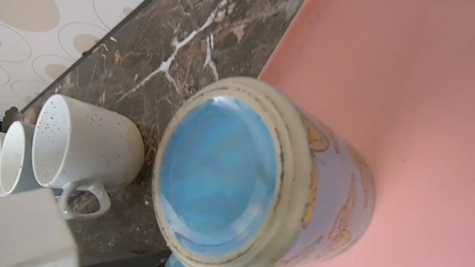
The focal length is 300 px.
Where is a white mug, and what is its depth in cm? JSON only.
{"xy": [88, 145], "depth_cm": 29.4}
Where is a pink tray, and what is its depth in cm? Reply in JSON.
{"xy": [459, 49], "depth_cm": 17.1}
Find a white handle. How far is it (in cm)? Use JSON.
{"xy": [76, 186], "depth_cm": 30.3}
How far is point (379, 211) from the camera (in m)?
0.19
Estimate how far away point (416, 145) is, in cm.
18.0
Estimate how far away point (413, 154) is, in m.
0.18
